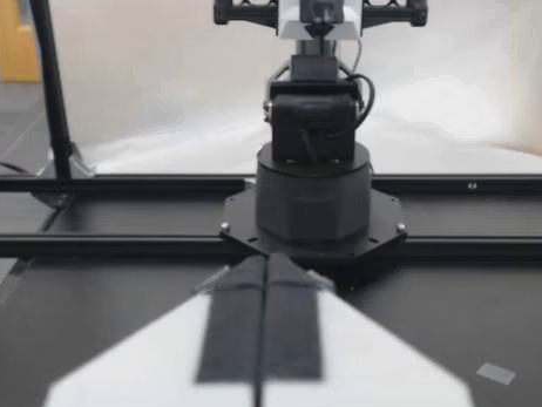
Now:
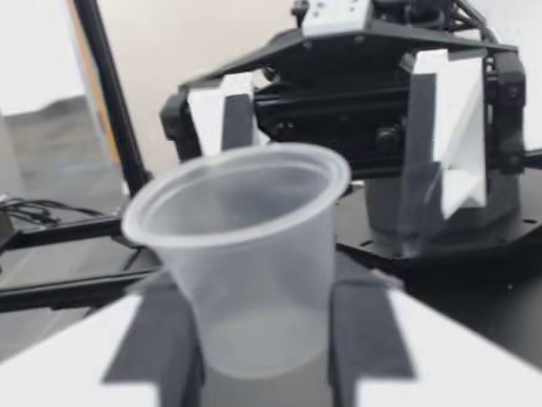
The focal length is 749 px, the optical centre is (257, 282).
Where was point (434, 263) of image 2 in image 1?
[301, 262]
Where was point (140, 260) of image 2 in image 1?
[59, 221]
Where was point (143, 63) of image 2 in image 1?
[79, 49]
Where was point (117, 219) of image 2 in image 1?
[41, 180]
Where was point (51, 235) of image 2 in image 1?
out of view
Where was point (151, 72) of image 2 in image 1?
[85, 57]
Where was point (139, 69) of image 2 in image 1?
[74, 54]
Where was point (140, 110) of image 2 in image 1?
[71, 89]
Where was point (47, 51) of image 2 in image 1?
out of view
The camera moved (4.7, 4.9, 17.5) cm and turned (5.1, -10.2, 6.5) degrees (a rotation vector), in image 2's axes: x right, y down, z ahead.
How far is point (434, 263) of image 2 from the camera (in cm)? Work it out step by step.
Match in image 1: (301, 262)
Lens distortion: small
With the camera's turn undone = (301, 262) rotated by (-5.1, 10.2, -6.5) degrees = (439, 316)
Parallax in y = 316 − 263 = 53 px
Pixels from centre = 316 − 282 = 34 px
Depth = (focal length × move down − pixels from centre × move ahead) ÷ parallax = (749 × 4.9 − 34 × 17.5) ÷ 53 = (3670.1 − 595) ÷ 53 = 3075.1 ÷ 53 = 58.0 cm
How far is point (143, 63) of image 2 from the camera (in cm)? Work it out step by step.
Match in image 1: (79, 49)
Lens distortion: small
With the camera's turn undone = (79, 49) rotated by (-5.1, 10.2, -6.5) degrees = (198, 139)
Parallax in y = 139 − 63 = 76 px
Pixels from centre = 139 − 282 = -143 px
Depth = (focal length × move down − pixels from centre × move ahead) ÷ parallax = (749 × 4.9 − (-143) × 17.5) ÷ 76 = (3670.1 − (-2502.5)) ÷ 76 = 6172.6 ÷ 76 = 81.2 cm
